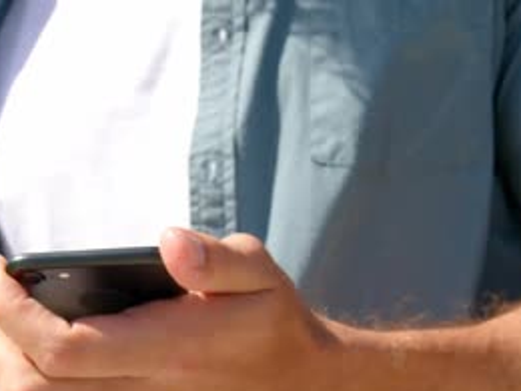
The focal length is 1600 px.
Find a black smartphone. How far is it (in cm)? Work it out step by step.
Location: (95, 279)
Endpoints: (7, 271), (185, 291)
Span in the image = sqrt((185 - 7)^2 + (291 - 271)^2) = 179 px
True span ≈ 6.8 cm
Depth = focal length * true span / span in the image = 1600 * 6.8 / 179 = 60.8 cm
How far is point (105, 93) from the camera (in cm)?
81.6
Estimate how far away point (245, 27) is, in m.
0.78
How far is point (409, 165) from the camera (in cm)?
74.7
